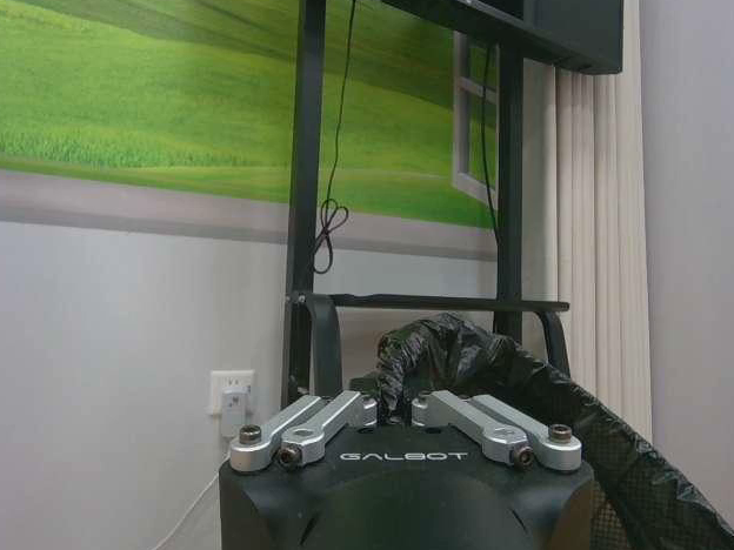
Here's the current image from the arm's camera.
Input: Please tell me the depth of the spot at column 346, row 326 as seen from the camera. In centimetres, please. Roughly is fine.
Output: Roughly 101 cm from the viewpoint.
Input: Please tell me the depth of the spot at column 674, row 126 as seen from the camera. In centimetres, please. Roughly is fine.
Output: Roughly 123 cm from the viewpoint.
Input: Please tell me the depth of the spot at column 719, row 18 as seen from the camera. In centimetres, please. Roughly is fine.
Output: Roughly 116 cm from the viewpoint.
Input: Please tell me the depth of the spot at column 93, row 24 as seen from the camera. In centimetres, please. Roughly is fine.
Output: Roughly 82 cm from the viewpoint.
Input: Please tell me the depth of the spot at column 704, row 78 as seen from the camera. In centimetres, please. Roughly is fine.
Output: Roughly 118 cm from the viewpoint.
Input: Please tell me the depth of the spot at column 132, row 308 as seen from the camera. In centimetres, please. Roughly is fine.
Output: Roughly 83 cm from the viewpoint.
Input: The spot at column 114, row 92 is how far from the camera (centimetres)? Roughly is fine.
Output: Approximately 83 cm.
